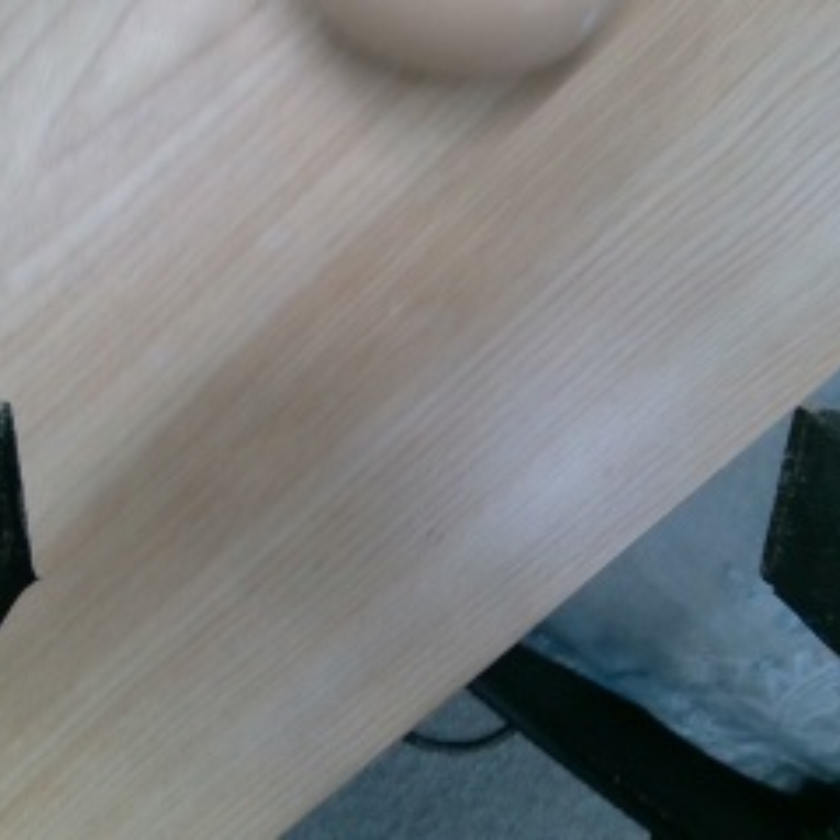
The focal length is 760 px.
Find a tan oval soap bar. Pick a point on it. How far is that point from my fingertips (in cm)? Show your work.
Where the fingertips would meet: pixel (380, 470), depth ≈ 11.4 cm
Tan oval soap bar: pixel (442, 36), depth ≈ 12.5 cm
Forward = object depth − fingertip depth = 12.5 − 11.4 = 1.1 cm
Right of the fingertips ≈ 1.1 cm
Down from the fingertips ≈ -7.1 cm
Total distance = √(forward² + right² + down²) = √(1.1² + 1.1² + (-7.1)²) = 7.3 cm
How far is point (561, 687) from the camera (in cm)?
30.1
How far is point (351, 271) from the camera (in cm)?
13.5
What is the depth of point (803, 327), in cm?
13.8
